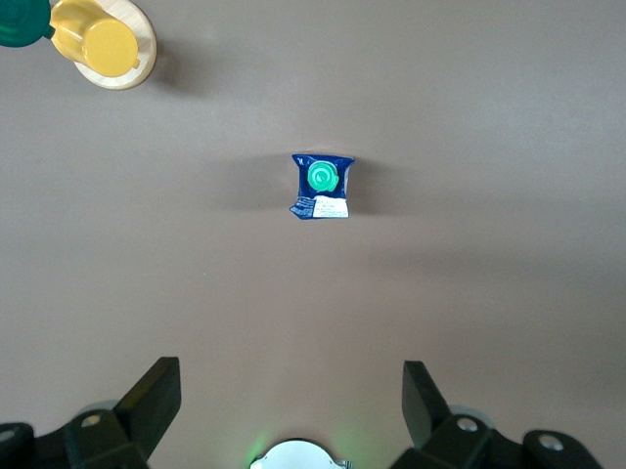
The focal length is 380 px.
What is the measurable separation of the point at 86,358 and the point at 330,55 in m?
0.691

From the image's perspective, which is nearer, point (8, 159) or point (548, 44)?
point (548, 44)

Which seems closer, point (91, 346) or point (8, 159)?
point (8, 159)

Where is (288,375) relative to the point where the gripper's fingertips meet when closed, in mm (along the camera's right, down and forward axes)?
(-42, 192, 536)

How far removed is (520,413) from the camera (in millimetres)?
701

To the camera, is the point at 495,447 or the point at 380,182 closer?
the point at 495,447

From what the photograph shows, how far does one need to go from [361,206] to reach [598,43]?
416 millimetres

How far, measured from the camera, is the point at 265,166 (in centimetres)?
61.1

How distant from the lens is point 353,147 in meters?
0.599

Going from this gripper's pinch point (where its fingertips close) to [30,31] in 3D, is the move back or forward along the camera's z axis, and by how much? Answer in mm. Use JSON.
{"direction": "forward", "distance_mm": 173}

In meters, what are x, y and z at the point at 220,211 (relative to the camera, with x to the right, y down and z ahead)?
(-0.159, -0.045, 0.632)

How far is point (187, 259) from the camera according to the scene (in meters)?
0.654

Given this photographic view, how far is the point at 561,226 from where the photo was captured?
24.20 inches

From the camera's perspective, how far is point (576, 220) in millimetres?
611

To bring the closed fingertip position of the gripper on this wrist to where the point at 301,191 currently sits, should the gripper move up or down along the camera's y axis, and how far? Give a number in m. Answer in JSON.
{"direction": "up", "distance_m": 0.114}

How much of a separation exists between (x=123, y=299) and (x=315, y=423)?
425 millimetres

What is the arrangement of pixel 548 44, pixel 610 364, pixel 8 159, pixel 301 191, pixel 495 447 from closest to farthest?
pixel 495 447
pixel 301 191
pixel 548 44
pixel 8 159
pixel 610 364

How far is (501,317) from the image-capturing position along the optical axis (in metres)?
0.657

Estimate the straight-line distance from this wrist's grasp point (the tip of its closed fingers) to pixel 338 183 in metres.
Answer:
0.283

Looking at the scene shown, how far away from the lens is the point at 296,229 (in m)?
0.633

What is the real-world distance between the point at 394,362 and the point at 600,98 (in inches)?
21.06

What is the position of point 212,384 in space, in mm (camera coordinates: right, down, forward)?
(-195, 275, 711)

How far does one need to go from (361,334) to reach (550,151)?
0.428 metres

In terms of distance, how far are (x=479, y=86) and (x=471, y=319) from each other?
38.5 cm

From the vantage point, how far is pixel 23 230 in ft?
2.138

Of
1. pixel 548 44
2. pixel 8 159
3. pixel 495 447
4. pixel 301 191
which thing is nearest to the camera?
pixel 495 447

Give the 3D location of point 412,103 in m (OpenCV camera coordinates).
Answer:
(0.148, -0.208, 0.579)
